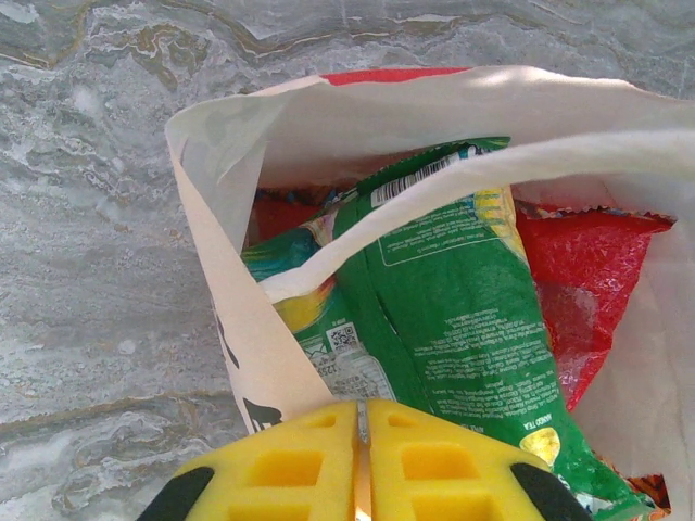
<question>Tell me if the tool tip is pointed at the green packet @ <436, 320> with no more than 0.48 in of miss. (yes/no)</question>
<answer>no</answer>
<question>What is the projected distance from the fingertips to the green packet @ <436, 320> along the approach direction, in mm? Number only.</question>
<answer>55</answer>
